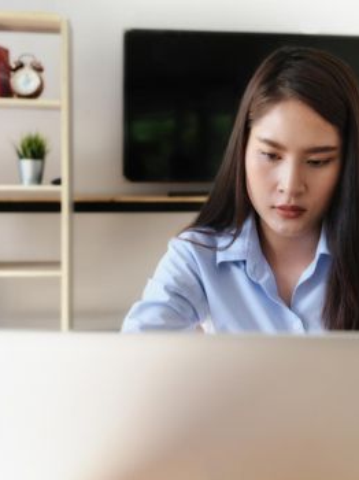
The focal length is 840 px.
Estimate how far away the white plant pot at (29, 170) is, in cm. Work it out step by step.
Edge pixels: (30, 158), (30, 185)
Actual size: about 10.3 cm
Size in the image = 185 - 158 = 27 px
Distance = focal length * actual size / size in the image = 840 * 10.3 / 27 = 320.4 cm
